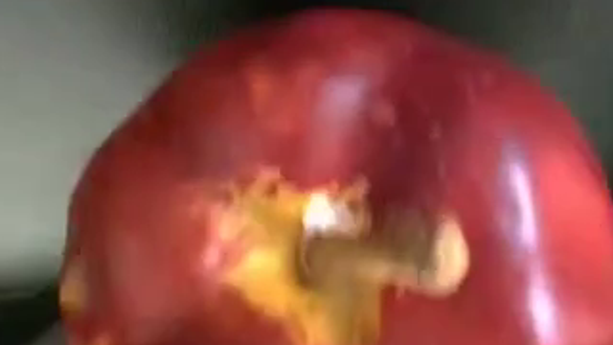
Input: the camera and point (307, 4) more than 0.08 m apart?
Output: yes
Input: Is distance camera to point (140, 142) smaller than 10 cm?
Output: yes
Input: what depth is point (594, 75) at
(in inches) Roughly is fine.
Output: roughly 5 in
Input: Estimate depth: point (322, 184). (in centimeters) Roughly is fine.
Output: roughly 7 cm
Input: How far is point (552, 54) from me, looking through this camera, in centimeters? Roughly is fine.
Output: roughly 11 cm
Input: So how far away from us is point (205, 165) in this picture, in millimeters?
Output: roughly 69 mm
